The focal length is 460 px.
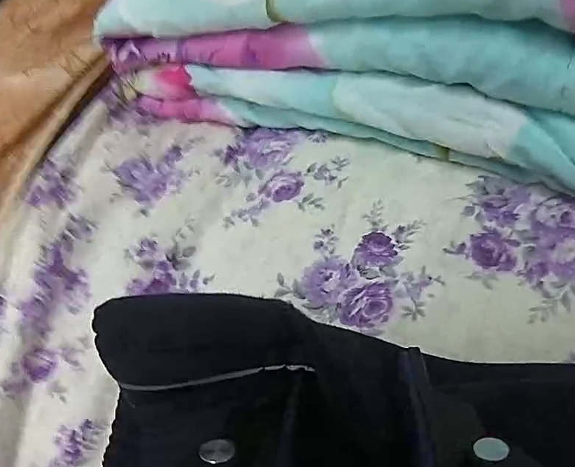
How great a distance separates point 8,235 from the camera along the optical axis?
25.7 cm

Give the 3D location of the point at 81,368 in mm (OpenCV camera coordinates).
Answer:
(-95, 59, 186)

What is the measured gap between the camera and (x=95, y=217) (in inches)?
9.30

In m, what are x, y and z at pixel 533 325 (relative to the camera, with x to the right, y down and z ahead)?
(0.087, 0.032, 0.143)

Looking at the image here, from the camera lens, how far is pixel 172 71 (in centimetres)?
25.9

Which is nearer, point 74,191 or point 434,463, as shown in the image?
point 434,463

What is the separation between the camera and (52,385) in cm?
18.5

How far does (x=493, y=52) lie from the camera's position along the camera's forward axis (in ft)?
0.492

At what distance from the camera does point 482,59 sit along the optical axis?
0.154 metres

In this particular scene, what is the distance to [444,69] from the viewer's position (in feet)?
0.544

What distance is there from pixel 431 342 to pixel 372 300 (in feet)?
0.092

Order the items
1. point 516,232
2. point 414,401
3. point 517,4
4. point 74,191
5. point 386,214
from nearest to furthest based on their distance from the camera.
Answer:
1. point 414,401
2. point 517,4
3. point 516,232
4. point 386,214
5. point 74,191

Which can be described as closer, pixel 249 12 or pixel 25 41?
pixel 249 12

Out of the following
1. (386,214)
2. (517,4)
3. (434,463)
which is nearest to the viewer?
(434,463)

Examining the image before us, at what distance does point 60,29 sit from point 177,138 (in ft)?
0.616

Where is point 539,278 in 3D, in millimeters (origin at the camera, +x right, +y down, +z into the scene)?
(94, 16, 152)

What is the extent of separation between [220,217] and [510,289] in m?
0.132

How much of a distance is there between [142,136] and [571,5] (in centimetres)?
24.1

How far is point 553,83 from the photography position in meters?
0.141

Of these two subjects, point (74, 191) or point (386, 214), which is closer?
point (386, 214)

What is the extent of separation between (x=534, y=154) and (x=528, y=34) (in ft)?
0.157

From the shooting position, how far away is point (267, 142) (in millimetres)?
235

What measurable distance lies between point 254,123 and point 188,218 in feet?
0.214
